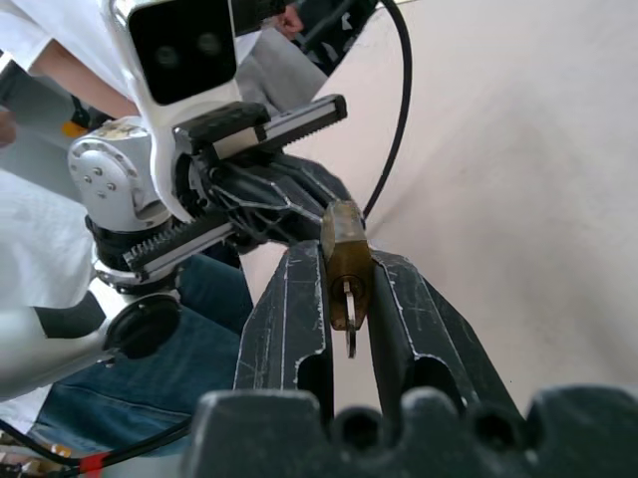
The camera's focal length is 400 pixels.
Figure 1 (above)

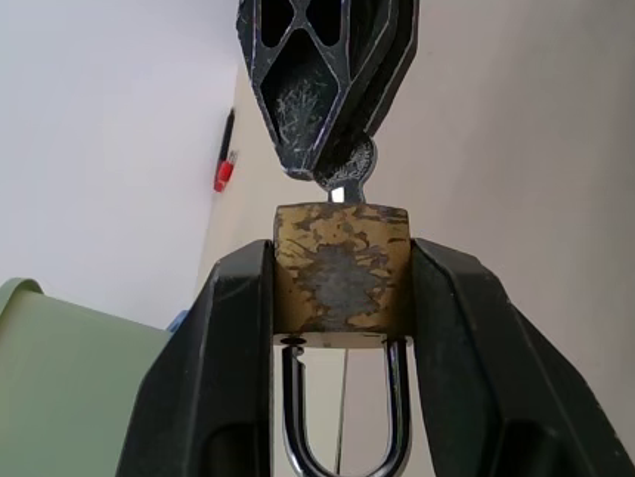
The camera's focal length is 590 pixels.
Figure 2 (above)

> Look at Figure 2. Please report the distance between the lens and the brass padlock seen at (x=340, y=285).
I'd say 3.7 inches.
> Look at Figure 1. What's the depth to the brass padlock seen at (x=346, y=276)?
I'd estimate 3.5 inches.
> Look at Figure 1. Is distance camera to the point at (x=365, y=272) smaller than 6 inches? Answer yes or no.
Yes
